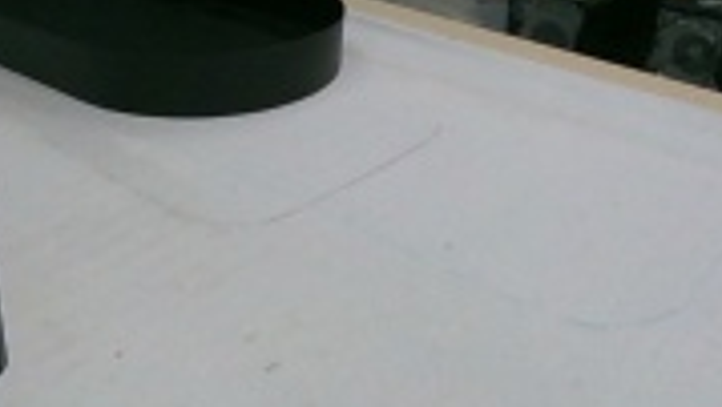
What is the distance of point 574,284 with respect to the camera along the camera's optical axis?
0.295 metres

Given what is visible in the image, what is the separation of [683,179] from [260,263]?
181 mm

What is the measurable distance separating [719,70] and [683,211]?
1.453m

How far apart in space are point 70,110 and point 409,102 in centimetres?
16.0

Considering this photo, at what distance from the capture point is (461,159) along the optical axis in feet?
1.215

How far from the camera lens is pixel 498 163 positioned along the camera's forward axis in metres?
0.369

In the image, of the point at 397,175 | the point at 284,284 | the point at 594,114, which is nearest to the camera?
the point at 284,284

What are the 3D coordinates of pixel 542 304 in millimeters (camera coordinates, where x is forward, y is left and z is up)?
(283, -57, -32)

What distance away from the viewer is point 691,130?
40.6 centimetres

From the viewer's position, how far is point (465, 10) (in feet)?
8.426

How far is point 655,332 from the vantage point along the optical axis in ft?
0.898

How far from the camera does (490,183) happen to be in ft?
1.156

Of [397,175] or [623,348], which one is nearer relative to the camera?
[623,348]

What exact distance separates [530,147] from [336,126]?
86mm

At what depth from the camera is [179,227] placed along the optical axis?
313 mm

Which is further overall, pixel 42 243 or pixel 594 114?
pixel 594 114

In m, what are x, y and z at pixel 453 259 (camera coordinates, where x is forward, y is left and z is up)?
(0.304, -0.031, -0.019)

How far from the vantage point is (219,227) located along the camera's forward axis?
315 millimetres

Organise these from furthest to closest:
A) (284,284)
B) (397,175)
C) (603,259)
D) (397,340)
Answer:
(397,175), (603,259), (284,284), (397,340)

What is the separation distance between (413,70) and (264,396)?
25.8cm

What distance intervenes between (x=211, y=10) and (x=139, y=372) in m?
0.333

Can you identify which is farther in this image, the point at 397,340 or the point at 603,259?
the point at 603,259

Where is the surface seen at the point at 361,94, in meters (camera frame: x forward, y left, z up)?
(0.428, 0.000, 0.054)
